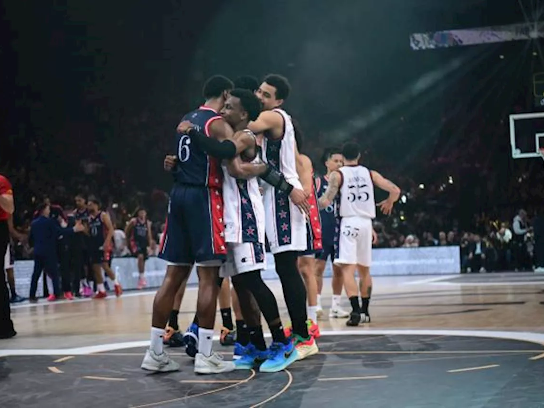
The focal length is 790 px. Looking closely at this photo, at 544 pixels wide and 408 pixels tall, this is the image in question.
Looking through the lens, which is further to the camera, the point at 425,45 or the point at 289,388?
the point at 425,45

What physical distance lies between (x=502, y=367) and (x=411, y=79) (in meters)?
26.0

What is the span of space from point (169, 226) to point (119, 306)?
6424 mm

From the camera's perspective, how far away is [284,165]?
5501mm

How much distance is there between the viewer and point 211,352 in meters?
4.80

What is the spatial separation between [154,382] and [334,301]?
13.7 feet

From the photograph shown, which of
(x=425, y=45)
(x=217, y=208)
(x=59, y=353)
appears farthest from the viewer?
(x=425, y=45)

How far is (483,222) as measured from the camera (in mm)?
23700

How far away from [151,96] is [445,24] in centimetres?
966

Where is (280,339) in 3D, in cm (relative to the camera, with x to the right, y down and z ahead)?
(5, 85, 497)

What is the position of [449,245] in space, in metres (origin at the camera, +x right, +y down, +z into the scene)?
(4.67, 1.10, 20.95)

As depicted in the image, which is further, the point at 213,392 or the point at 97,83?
the point at 97,83

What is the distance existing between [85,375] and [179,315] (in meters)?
4.15

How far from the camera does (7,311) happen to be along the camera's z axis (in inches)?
296

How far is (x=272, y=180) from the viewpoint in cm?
511

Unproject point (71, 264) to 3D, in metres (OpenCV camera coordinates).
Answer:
(-3.67, 1.10, 14.49)

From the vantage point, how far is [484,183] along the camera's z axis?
26303 mm

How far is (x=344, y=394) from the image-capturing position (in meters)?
3.86

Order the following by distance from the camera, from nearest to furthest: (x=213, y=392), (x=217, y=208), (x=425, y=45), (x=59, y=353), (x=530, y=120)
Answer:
(x=213, y=392)
(x=217, y=208)
(x=59, y=353)
(x=530, y=120)
(x=425, y=45)

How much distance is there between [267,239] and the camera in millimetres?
5437

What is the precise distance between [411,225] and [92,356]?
19.9m

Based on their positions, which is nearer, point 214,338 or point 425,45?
point 214,338

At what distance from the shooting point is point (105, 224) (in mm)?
13413
